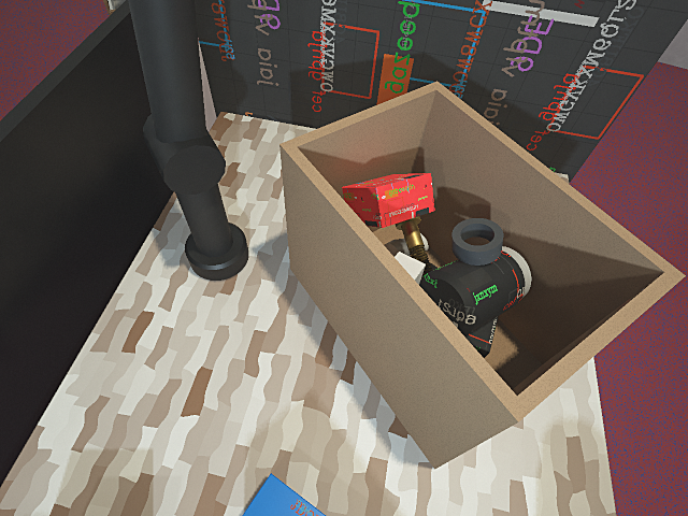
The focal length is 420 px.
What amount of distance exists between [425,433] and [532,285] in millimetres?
201

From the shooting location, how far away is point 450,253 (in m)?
0.571

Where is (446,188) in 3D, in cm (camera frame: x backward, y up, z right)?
(-51.6, 8.6, 12.7)

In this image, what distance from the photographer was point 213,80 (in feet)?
2.294

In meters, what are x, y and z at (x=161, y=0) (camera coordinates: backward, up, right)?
(-0.291, 0.179, -0.127)

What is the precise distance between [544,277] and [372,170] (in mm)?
225

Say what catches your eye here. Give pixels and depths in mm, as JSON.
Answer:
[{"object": "box", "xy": [390, 198], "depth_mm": 419}, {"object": "jar", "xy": [478, 289], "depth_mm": 390}]

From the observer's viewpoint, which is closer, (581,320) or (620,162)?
(581,320)

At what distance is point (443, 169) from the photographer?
1.656ft

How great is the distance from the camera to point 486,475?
1.464 ft

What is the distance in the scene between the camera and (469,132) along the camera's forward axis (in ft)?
1.455

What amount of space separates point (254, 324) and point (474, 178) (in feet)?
1.038

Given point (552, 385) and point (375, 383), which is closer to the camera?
point (552, 385)

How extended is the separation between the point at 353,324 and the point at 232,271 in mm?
191

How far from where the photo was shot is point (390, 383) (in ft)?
1.439

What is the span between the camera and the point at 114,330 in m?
0.511

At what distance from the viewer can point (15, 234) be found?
1.503 ft

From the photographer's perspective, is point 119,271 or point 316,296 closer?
point 316,296
